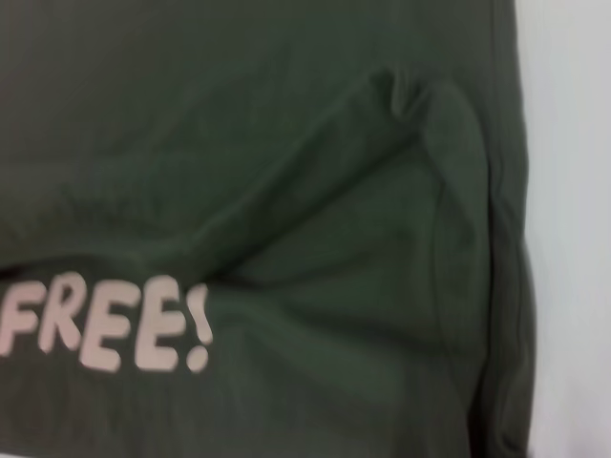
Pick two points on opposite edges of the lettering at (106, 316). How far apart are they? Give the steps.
Real span ≈ 5.7 cm
Endpoints: (104, 371), (108, 279)
Span in pixels = sqrt((108 - 104)^2 + (371 - 279)^2) = 92 px
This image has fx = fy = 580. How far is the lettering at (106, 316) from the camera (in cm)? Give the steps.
Depth = focal length * real span / span in pixels = 580 * 5.7 / 92 = 35.9 cm
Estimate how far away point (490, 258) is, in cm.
27.4
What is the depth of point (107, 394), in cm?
33.9
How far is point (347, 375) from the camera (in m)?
0.28
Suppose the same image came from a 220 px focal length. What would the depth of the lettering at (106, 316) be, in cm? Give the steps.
Depth = focal length * real span / span in pixels = 220 * 5.7 / 92 = 13.6 cm
